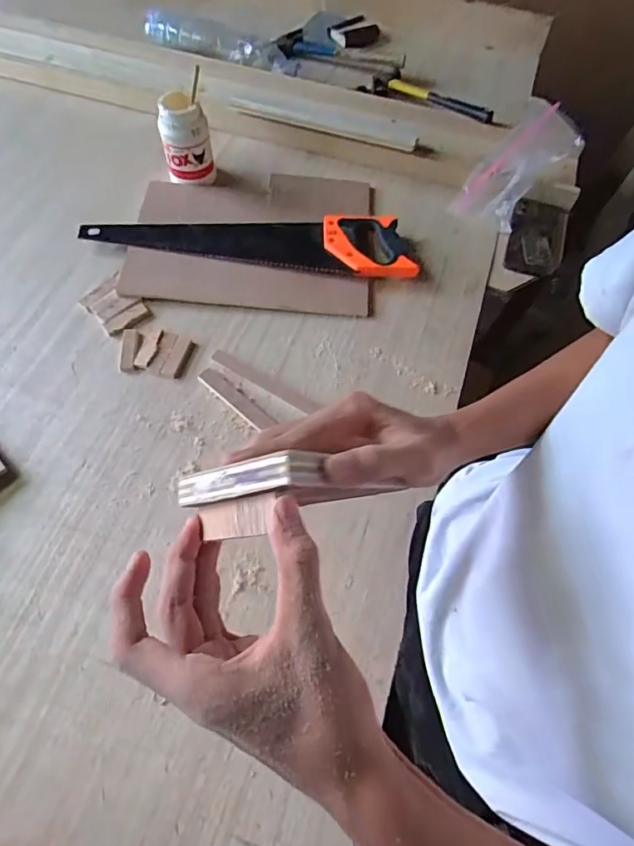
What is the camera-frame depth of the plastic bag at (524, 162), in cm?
87.5
